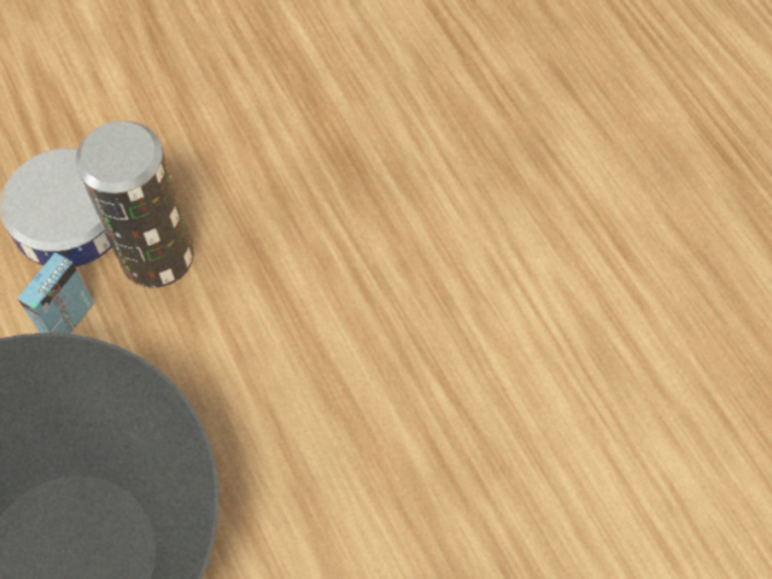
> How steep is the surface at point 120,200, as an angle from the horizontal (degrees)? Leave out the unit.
90
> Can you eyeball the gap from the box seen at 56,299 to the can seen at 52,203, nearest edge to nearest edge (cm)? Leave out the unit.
2.0
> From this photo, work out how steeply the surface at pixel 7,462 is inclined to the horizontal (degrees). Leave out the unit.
58
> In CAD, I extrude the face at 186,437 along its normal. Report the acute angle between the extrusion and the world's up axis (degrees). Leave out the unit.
67
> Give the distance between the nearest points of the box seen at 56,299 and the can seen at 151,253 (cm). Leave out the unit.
2.9
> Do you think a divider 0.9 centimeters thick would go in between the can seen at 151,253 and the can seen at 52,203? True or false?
false
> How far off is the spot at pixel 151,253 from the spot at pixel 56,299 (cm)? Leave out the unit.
6.8
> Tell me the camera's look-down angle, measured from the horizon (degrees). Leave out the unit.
63
